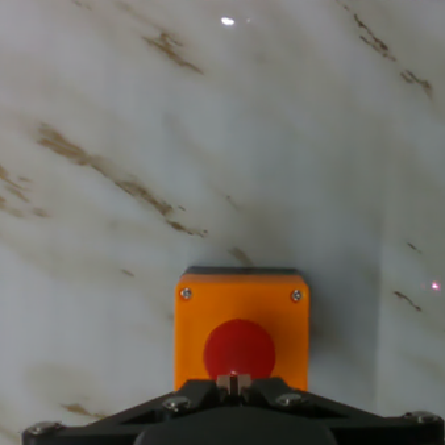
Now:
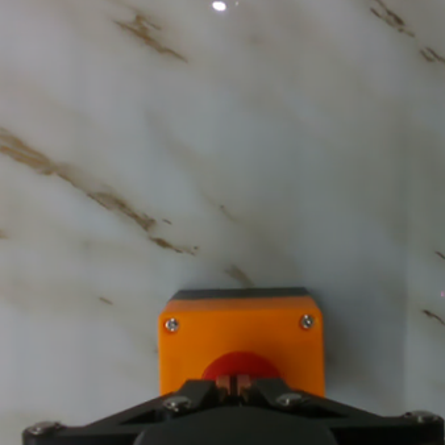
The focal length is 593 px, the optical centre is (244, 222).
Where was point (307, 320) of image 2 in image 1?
[297, 294]
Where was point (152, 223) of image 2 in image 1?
[169, 209]
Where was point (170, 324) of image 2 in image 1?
[185, 292]
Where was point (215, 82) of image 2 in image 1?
[227, 92]
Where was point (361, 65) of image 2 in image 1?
[351, 82]
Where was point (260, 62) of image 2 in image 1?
[265, 77]
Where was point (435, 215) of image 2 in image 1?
[408, 212]
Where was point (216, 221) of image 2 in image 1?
[223, 210]
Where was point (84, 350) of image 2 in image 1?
[107, 315]
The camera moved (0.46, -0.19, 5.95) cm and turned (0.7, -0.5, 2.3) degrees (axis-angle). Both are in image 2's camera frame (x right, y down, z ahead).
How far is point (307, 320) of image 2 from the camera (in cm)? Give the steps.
Match in image 1: (297, 294)
Lens distortion: small
Corrected for the turn = (297, 294) rotated by (-0.7, 0.5, -2.3) degrees = (305, 299)
Shift in y = 299 - 320 = -21 px
Pixels from centre = 299 - 222 = 77 px
Depth = (focal length * move down - pixels from centre * move ahead) / shift = (593 * (-0.19) - 77 * 5.95) / (-21) = (-112.67 - 458.15) / (-21) = -570.82 / (-21) = 27.2 cm
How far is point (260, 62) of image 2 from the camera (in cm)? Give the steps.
Match in image 1: (265, 77)
Lens distortion: small
Corrected for the turn = (265, 77) rotated by (-0.7, 0.5, -2.3) degrees = (264, 84)
Shift in y = 84 - 62 = 22 px
Pixels from centre = 84 - 222 = -138 px
Depth = (focal length * move down - pixels from centre * move ahead) / shift = (593 * (-0.19) - (-138) * 5.95) / 22 = (-112.67 - (-821.1)) / 22 = 708.43 / 22 = 32.2 cm
